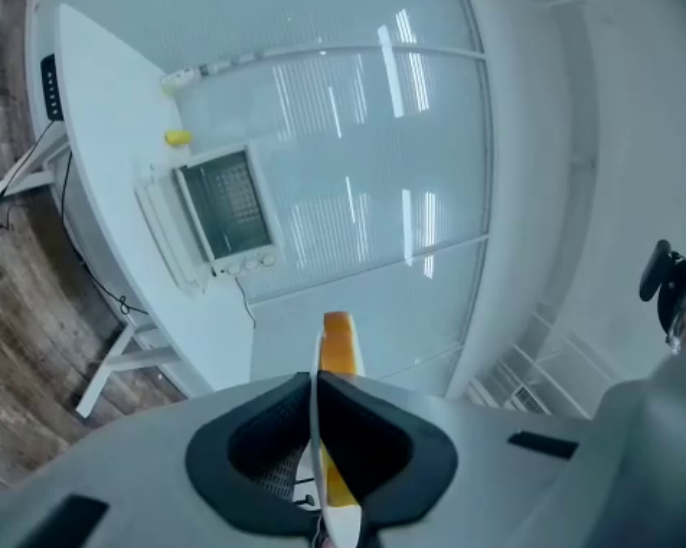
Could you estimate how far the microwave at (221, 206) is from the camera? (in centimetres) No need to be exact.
79 cm

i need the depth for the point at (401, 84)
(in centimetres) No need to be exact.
81 cm

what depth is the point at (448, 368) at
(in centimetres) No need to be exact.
208 cm

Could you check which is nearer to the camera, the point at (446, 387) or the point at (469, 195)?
the point at (469, 195)

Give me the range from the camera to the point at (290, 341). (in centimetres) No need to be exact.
128 cm

